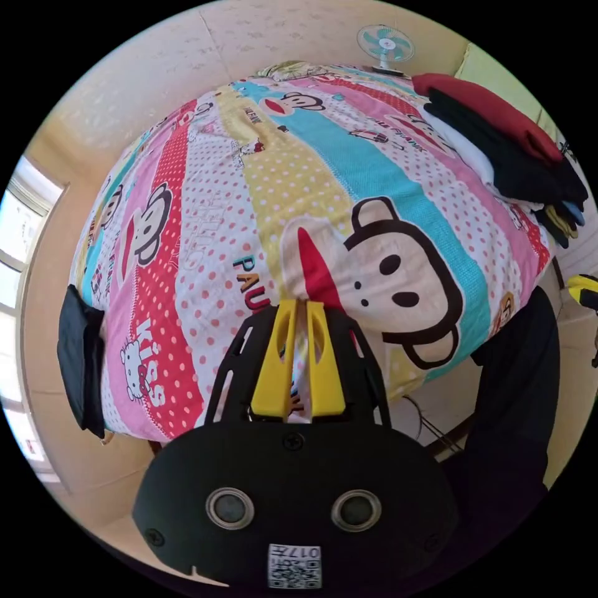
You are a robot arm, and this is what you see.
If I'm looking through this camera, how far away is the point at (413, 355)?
0.152 meters
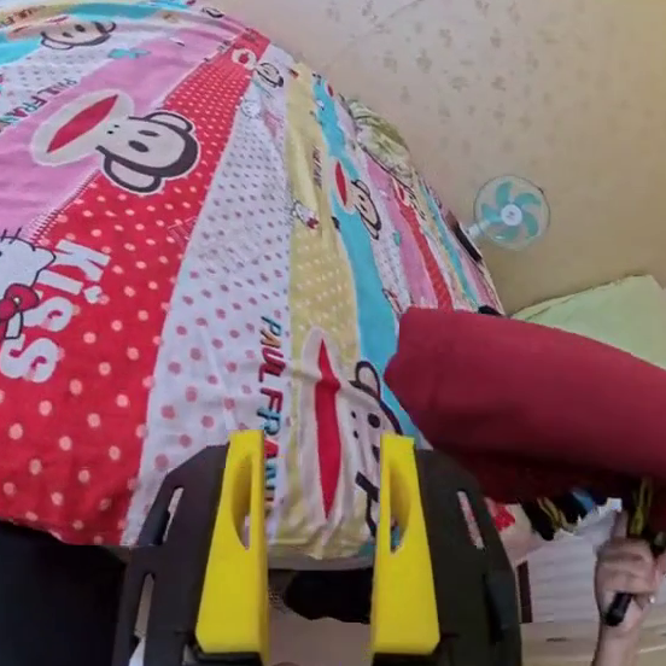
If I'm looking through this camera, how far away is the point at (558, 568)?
1.848 meters
